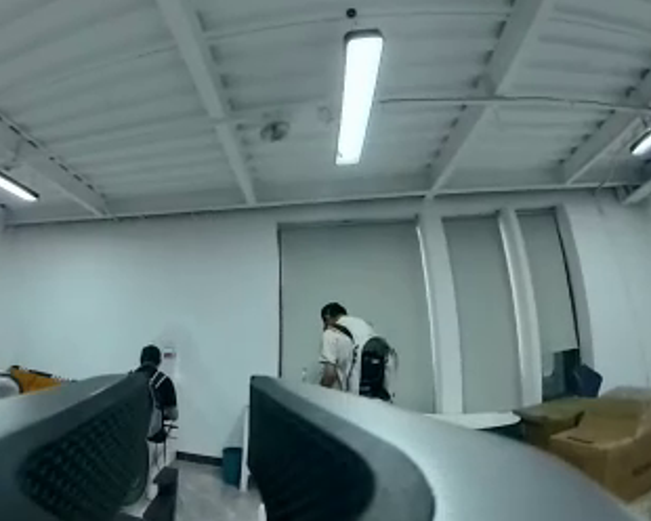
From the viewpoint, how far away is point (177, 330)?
3.08 m

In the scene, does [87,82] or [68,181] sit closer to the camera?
[87,82]

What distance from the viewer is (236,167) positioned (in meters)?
2.51

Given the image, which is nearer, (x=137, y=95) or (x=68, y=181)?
(x=137, y=95)

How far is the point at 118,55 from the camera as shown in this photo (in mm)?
1383

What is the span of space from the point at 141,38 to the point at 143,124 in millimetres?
879

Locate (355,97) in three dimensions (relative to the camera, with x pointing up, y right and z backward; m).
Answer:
(0.902, 0.217, -1.732)

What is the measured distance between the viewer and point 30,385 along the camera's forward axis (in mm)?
2561

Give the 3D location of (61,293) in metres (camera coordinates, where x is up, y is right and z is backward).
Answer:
(-0.517, -3.200, -3.039)

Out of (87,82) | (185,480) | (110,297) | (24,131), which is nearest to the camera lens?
(87,82)

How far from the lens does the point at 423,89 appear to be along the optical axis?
2.20 metres

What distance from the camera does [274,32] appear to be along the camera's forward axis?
1535 millimetres

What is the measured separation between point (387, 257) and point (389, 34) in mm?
2290

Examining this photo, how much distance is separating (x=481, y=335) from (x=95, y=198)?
4.50 m

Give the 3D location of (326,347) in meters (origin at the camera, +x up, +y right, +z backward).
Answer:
(-0.618, 0.023, -2.331)

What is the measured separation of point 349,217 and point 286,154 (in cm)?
106.9

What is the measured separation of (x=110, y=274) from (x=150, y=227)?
760 millimetres

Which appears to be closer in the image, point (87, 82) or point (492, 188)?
point (87, 82)

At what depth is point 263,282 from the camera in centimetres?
329.7

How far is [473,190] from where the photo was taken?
3.43 metres

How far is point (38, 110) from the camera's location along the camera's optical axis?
157.0 cm

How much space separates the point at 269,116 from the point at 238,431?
2.81 metres

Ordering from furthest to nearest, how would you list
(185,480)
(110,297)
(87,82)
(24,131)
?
(110,297) > (185,480) > (24,131) > (87,82)
